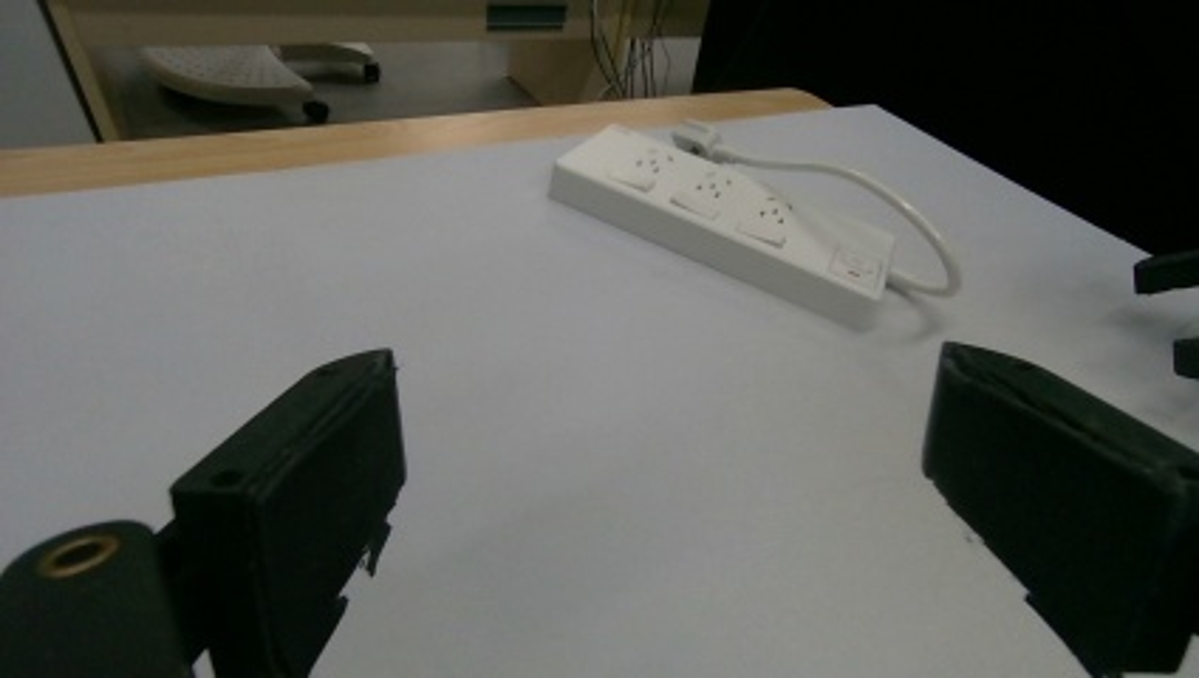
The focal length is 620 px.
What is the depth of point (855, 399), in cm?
31.1
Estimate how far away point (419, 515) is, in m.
0.23
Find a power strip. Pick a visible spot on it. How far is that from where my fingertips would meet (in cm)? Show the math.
Where the fingertips would meet: pixel (652, 380), depth ≈ 11.4 cm
Power strip: pixel (804, 252), depth ≈ 36.1 cm
Ahead = object depth - fingertip depth = 36.1 - 11.4 = 24.7 cm
Right of the fingertips ≈ 11.0 cm
Down from the fingertips ≈ -5.9 cm
Distance = √(ahead² + right² + down²) = √(24.7² + 11.0² + (-5.9)²) = 27.7 cm
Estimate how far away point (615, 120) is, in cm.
57.3
